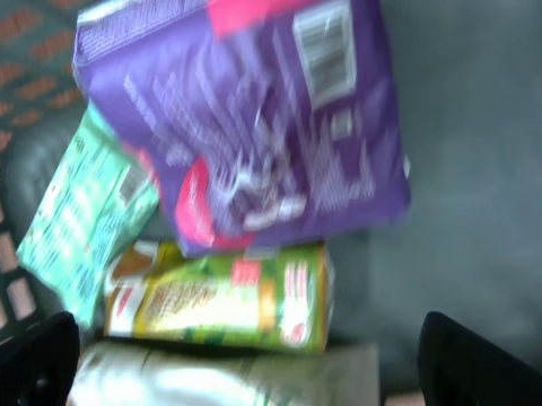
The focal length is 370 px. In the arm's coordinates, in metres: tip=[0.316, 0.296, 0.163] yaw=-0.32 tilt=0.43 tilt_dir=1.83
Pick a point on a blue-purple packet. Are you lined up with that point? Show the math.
Blue-purple packet: pixel (238, 89)
Spot straight below the gripper: (288, 249)
Error right in the picture ≈ -0.012 m
Error up in the picture ≈ 0.071 m
Picture right, in the arm's axes = (cos(yaw), sin(yaw)) = (cos(-0.32), sin(-0.32)) = (0.949, -0.315)
Picture up, in the arm's axes = (-sin(yaw), cos(yaw)) = (0.315, 0.949)
Move = error right × picture right + error up × picture up = -0.012 × (0.949, -0.315) + 0.071 × (0.315, 0.949) = (0.011, 0.071) m
Goal = tip + move = (0.316, 0.296) + (0.011, 0.071) = (0.327, 0.367) m
Length of the move = √(0.011² + 0.071²) = 0.072 m
Lined up (within 0.02 m)? 0.072 ≥ 0.02, so no
